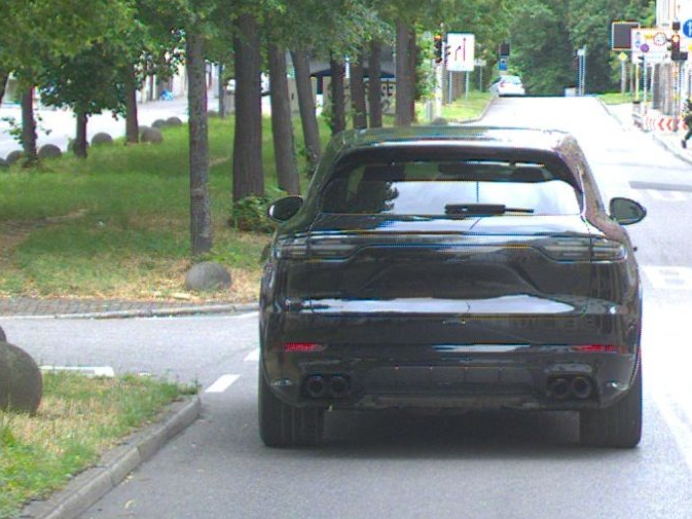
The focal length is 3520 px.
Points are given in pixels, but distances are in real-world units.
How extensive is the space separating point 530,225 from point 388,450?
5.73ft

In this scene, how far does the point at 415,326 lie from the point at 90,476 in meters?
2.08

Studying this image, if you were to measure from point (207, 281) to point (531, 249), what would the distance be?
20.1 m

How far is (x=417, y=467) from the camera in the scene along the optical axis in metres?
17.5

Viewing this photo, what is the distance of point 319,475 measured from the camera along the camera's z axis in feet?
55.7

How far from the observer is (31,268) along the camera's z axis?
3684cm

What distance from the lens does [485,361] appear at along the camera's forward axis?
17018mm

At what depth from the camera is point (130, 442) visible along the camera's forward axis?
56.9ft

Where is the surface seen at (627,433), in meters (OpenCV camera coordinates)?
(1.41, 0.87, 17.66)

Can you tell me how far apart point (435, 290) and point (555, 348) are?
65 cm

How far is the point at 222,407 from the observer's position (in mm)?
20137

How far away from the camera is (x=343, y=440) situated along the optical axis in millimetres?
17790

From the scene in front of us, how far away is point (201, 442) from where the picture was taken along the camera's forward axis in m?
18.7

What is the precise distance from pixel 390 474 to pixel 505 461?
834 mm

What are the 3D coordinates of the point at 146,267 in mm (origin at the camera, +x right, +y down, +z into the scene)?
(-2105, 87, 37387)

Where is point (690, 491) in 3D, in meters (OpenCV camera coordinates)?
(1.58, 1.06, 16.11)

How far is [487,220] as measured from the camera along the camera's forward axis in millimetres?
17157
